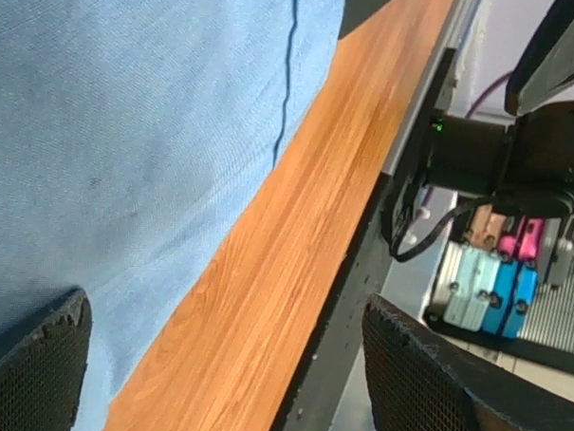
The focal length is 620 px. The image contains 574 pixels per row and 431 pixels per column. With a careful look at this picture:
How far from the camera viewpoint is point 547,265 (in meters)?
4.284

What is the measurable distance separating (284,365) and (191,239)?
172mm

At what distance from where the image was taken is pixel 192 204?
181 millimetres

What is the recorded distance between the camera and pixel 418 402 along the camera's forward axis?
102mm

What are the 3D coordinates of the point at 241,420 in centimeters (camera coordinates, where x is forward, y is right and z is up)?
(29.5, -2.3, -9.9)

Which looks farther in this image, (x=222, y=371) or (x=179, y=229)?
(x=222, y=371)

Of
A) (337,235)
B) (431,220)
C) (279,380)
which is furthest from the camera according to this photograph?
(431,220)

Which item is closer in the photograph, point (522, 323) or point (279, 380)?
point (279, 380)

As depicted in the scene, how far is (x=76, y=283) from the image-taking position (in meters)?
0.137

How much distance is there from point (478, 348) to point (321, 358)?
4.131 metres

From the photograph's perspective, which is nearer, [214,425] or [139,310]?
[139,310]

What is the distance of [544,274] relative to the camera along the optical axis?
4.318 meters

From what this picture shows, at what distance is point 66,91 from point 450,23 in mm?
511

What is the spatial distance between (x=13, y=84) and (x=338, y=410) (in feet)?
1.484

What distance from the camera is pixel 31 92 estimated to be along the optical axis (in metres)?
0.105

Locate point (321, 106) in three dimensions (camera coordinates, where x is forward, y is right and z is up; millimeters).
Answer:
(287, 15, 50)

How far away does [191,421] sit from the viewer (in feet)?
0.775

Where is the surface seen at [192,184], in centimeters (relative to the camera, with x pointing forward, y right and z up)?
(17.5, -2.8, 0.9)

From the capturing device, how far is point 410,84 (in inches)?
18.76

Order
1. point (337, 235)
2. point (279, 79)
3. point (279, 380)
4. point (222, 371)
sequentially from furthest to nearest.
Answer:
point (337, 235) → point (279, 380) → point (222, 371) → point (279, 79)

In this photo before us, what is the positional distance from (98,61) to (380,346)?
0.080 meters

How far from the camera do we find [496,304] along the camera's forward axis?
416.9cm

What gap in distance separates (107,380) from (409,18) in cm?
32.7
